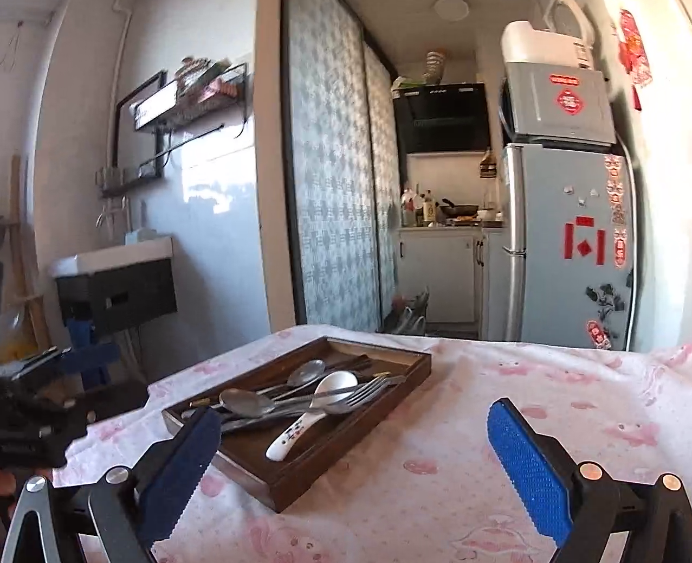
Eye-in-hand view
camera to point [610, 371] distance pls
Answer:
324 mm
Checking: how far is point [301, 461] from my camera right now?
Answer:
220 mm
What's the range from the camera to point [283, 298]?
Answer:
958 mm
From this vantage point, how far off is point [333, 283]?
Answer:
1389 mm
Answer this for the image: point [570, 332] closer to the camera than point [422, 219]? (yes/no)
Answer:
yes
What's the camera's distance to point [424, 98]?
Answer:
2253 mm
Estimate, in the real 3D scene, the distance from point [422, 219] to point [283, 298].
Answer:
1625 mm
